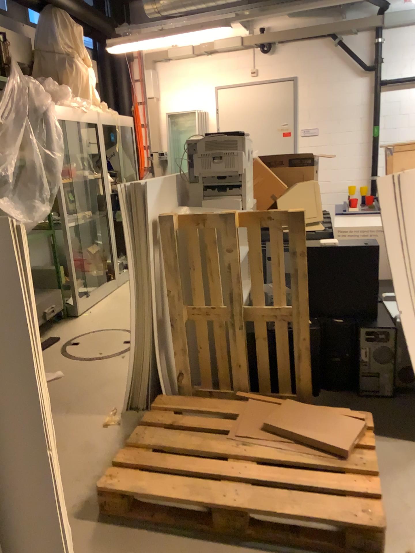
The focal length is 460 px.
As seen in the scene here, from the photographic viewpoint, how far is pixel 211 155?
293 cm

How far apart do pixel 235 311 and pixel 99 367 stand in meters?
1.30

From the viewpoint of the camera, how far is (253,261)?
252 cm

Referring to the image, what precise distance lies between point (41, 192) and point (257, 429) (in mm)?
2859

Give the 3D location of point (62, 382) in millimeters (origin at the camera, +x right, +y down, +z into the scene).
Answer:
(-1022, 796, 3256)

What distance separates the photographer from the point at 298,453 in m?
2.12

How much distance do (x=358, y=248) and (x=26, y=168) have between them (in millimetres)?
2724

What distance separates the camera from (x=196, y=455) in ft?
7.07

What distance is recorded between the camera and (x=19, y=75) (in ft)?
12.3

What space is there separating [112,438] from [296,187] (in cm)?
246

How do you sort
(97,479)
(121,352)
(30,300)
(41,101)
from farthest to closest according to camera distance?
1. (41,101)
2. (121,352)
3. (97,479)
4. (30,300)

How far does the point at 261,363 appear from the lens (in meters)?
2.74

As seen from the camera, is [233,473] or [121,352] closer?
[233,473]

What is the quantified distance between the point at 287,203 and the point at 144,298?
5.56 feet

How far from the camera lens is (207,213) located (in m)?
2.64

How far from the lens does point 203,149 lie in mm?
2945

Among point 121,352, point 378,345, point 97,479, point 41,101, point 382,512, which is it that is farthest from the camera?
point 41,101

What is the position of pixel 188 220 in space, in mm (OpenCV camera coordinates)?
(-107, -289, 2643)

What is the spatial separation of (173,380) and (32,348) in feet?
5.61

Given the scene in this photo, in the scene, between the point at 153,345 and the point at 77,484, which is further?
the point at 153,345

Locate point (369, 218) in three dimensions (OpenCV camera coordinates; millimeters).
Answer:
(1403, -450, 3943)

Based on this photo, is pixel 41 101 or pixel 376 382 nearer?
pixel 376 382

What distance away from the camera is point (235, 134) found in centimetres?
303
